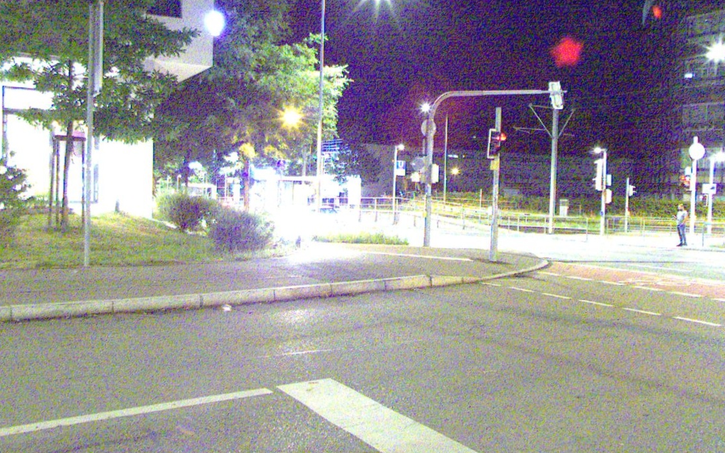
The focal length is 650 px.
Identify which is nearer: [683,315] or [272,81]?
[683,315]

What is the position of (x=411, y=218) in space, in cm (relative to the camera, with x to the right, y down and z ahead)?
(300, -52, 4213)

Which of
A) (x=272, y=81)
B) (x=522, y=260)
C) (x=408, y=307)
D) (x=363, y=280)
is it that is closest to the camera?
(x=408, y=307)

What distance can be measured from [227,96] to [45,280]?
73.9ft

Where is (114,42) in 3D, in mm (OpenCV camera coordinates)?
(-5458, -3895, 13596)

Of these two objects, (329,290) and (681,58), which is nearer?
(329,290)

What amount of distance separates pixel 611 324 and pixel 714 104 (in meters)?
60.5

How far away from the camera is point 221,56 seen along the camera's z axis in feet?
98.5

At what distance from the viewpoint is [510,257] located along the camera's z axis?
49.2 ft

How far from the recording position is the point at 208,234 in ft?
39.8

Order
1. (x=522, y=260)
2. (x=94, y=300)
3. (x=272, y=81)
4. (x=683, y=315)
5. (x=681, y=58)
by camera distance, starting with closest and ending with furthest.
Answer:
(x=94, y=300)
(x=683, y=315)
(x=522, y=260)
(x=272, y=81)
(x=681, y=58)

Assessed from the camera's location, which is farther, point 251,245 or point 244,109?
point 244,109

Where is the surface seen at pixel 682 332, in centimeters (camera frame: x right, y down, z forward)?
(343, 109, 756)

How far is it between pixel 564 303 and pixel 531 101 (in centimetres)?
3168

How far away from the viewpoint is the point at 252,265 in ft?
33.2

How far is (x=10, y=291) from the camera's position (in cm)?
699

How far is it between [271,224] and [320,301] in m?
4.99

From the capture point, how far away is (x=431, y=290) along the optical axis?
32.4 ft

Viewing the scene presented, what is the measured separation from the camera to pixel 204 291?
801 cm

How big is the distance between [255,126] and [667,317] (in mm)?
25352

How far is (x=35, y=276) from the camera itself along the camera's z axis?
309 inches

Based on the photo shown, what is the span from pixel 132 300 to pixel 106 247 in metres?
3.69

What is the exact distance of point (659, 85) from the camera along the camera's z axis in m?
70.1
